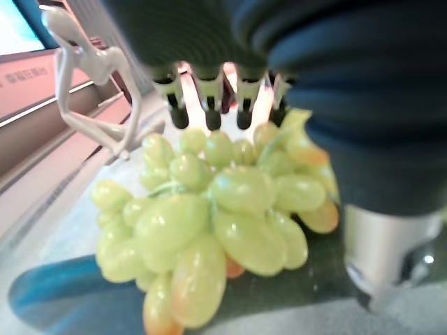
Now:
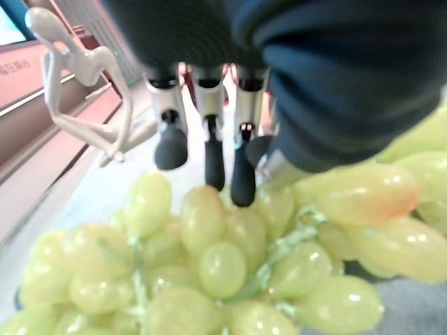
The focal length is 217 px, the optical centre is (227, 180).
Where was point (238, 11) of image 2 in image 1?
on the gripper
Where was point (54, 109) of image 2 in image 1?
[64, 105]
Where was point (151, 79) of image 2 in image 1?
on the gripper
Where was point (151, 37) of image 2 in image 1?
on the gripper
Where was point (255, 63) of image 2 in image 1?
on the gripper
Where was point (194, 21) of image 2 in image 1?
on the gripper
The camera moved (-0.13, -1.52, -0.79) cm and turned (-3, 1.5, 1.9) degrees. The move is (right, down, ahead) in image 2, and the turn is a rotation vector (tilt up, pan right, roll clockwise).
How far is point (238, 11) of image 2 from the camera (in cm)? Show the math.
Match in image 1: it moves with the camera, so can't triangulate
Estimated depth ~ 5.2 cm
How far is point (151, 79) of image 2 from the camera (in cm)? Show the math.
Match in image 1: it moves with the camera, so can't triangulate
Estimated depth ~ 9.5 cm
